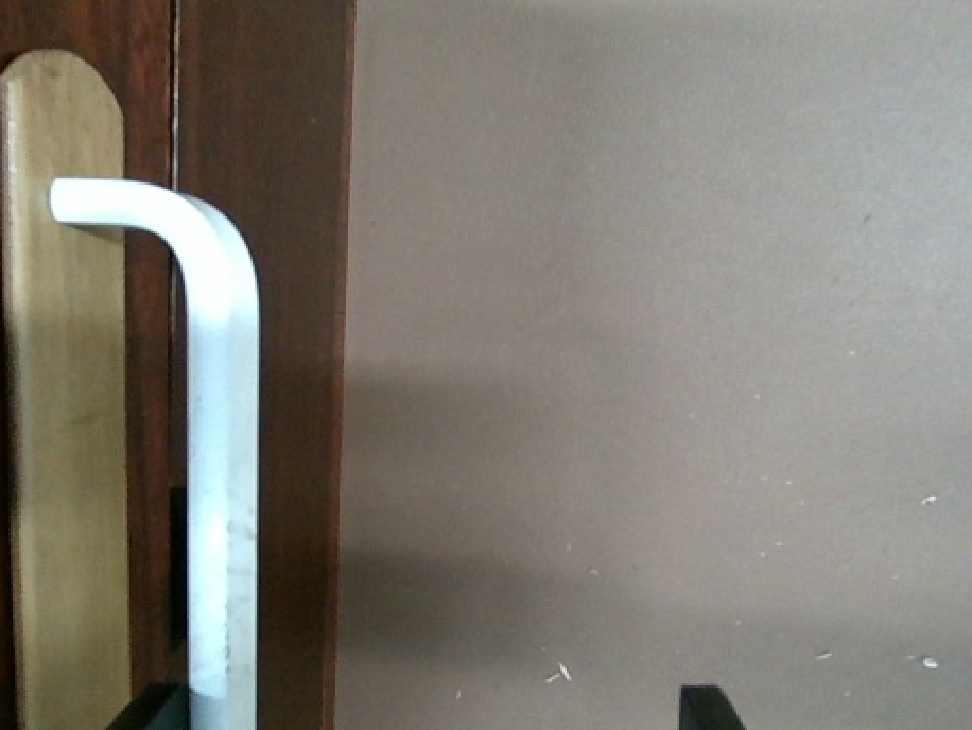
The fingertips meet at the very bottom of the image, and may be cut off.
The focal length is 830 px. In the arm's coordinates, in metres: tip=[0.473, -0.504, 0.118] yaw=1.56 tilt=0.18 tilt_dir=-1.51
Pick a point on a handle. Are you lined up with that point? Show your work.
Handle: pixel (221, 533)
Spot straight below the gripper: (525, 557)
Gap right in the image ≈ -0.029 m
Gap up in the image ≈ 0.046 m
Image right, in the arm's axes = (cos(yaw), sin(yaw)) = (cos(1.56), sin(1.56)) = (0.011, 1.000)
Image up, in the arm's axes = (-sin(yaw), cos(yaw)) = (-1.000, 0.011)
Move = gap right × image right + gap up × image up = -0.029 × (0.011, 1.000) + 0.046 × (-1.000, 0.011) = (-0.046, -0.028) m
Goal = tip + move = (0.473, -0.504) + (-0.046, -0.028) = (0.427, -0.532) m
Distance to move = √((-0.046)² + (-0.028)²) = 0.054 m
Lined up (within 0.02 m)? 0.054 ≥ 0.02, so no
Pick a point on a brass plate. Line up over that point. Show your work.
Brass plate: pixel (66, 429)
Spot straight below the gripper: (525, 557)
Gap right in the image ≈ -0.061 m
Gap up in the image ≈ 0.063 m
Image right, in the arm's axes = (cos(yaw), sin(yaw)) = (cos(1.56), sin(1.56)) = (0.011, 1.000)
Image up, in the arm's axes = (-sin(yaw), cos(yaw)) = (-1.000, 0.011)
Move = gap right × image right + gap up × image up = -0.061 × (0.011, 1.000) + 0.063 × (-1.000, 0.011) = (-0.064, -0.060) m
Goal = tip + move = (0.473, -0.504) + (-0.064, -0.060) = (0.409, -0.564) m
Distance to move = √((-0.064)² + (-0.060)²) = 0.088 m
Lined up before moving (within 0.02 m)? 0.088 ≥ 0.02, so no
